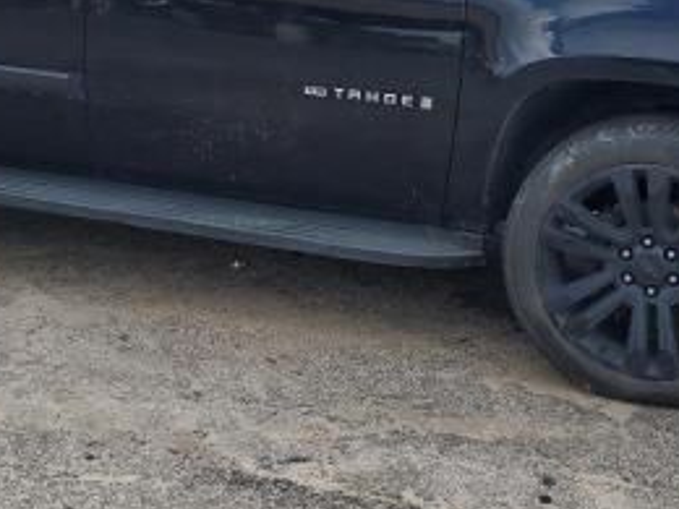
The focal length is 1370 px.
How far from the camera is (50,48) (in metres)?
4.22

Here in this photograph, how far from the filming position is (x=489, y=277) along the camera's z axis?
4.84 meters

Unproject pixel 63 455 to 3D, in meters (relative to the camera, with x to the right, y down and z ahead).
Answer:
(-0.68, 0.49, 3.45)

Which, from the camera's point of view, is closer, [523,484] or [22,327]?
[523,484]

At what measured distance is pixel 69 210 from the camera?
430cm

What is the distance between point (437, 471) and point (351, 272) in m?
1.50

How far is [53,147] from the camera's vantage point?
4347 millimetres

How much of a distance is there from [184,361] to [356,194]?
0.70 metres

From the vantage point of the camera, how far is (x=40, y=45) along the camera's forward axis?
423 centimetres

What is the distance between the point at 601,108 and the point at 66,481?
1.75 meters

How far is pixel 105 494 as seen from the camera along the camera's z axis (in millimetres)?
3268

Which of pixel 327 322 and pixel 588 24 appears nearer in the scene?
pixel 588 24

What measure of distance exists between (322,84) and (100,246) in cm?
146

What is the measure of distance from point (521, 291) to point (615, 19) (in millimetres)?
799

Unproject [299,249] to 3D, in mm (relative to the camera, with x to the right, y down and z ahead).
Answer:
(-118, -17, 3998)

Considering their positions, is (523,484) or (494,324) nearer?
(523,484)

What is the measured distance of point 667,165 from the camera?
360cm

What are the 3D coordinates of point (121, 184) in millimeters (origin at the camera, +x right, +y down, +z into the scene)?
(-690, -224, 4327)

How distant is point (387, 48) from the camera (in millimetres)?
3817

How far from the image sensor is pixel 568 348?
12.5ft

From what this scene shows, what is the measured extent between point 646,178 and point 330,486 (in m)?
1.17
